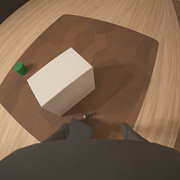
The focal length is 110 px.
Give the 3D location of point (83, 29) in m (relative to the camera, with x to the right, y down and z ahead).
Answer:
(-0.021, -0.197, 0.327)

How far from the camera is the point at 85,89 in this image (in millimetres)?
211

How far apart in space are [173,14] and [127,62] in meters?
0.480

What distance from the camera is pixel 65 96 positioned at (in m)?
0.175

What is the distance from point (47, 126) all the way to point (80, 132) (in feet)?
0.285

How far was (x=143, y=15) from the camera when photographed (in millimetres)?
354

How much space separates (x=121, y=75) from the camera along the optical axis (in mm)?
252

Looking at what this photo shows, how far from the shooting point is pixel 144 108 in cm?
22.0

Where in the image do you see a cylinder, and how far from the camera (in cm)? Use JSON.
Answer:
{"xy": [20, 68], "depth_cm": 25.5}

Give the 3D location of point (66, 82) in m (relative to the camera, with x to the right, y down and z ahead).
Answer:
(-0.033, -0.011, 0.160)

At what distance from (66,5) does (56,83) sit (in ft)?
1.564

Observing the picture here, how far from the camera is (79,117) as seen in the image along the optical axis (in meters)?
0.224

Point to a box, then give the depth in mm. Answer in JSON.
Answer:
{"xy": [63, 82], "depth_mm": 160}

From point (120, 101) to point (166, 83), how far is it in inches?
5.35

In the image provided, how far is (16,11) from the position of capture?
1.664 ft

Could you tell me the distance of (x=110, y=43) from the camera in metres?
0.295

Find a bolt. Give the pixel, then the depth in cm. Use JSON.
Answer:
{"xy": [89, 115], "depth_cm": 21.9}
